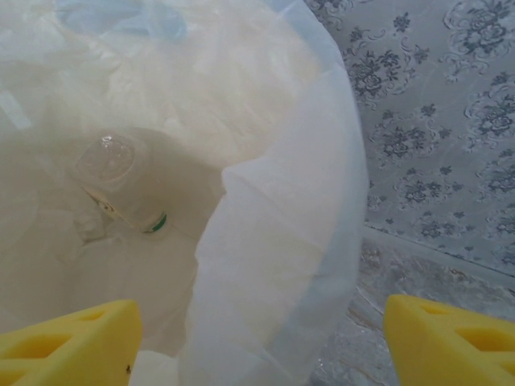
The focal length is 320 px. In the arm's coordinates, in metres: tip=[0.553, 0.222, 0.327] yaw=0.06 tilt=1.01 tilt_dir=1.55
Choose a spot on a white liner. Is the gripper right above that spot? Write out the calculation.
White liner: pixel (273, 240)
Going straight down, the gripper lands at: (261, 313)
Error right in the image ≈ 0.004 m
Error up in the image ≈ 0.024 m
Image right, in the arm's axes = (cos(yaw), sin(yaw)) = (cos(0.06), sin(0.06)) = (0.998, 0.060)
Image up, in the arm's axes = (-sin(yaw), cos(yaw)) = (-0.060, 0.998)
Move = error right × image right + error up × image up = 0.004 × (0.998, 0.060) + 0.024 × (-0.060, 0.998) = (0.003, 0.024) m
Goal = tip + move = (0.553, 0.222) + (0.003, 0.024) = (0.556, 0.246) m
Distance to move = √(0.003² + 0.024²) = 0.024 m
Lined up (within 0.02 m)? 0.024 ≥ 0.02, so no
